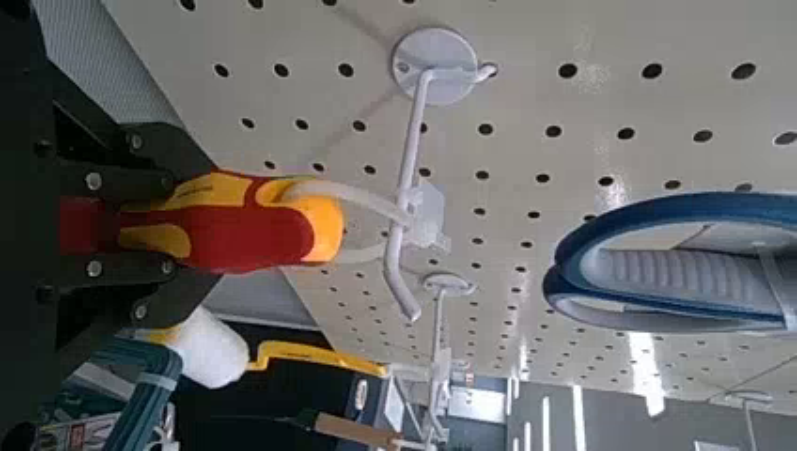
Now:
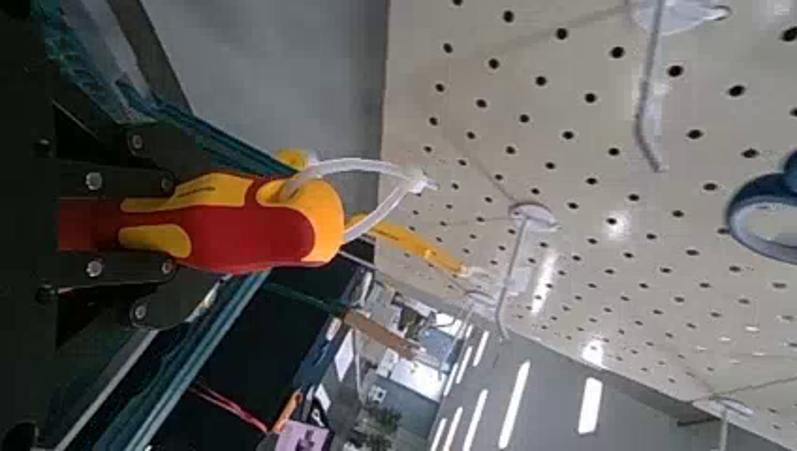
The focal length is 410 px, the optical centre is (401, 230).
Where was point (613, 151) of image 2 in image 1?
[479, 210]
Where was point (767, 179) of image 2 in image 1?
[553, 273]
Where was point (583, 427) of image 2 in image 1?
[654, 410]
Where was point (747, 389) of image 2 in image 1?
[756, 378]
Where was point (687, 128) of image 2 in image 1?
[532, 174]
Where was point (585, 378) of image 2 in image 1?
hidden
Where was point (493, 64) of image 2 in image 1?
[319, 167]
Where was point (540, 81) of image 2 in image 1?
[371, 169]
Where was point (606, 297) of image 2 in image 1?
[563, 333]
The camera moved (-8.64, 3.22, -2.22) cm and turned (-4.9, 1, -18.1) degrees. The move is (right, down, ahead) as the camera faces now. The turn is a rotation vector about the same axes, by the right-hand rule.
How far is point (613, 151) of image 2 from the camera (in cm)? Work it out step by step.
In image 1: (479, 210)
Lens distortion: small
Without the rotation = (479, 210) rotated by (4.9, -1, 18.1) degrees = (480, 200)
Disparity in x = 480 - 613 = -133 px
Pixels from centre = 480 - 401 = 79 px
Depth = (focal length · move right - pixels from centre · move ahead) / disparity = (410 · (-8.64) - 79 · (-2.22)) / (-133) = (-3542.4 - (-175.38)) / (-133) = -3367.02 / (-133) = 25.3 cm
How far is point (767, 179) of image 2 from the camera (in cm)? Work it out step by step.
In image 1: (553, 273)
Lens distortion: small
Without the rotation = (553, 273) rotated by (4.9, -1, 18.1) degrees = (528, 281)
Disparity in x = 528 - 767 = -239 px
Pixels from centre = 528 - 401 = 127 px
Depth = (focal length · move right - pixels from centre · move ahead) / disparity = (410 · (-8.64) - 127 · (-2.22)) / (-239) = (-3542.4 - (-281.94)) / (-239) = -3260.46 / (-239) = 13.6 cm
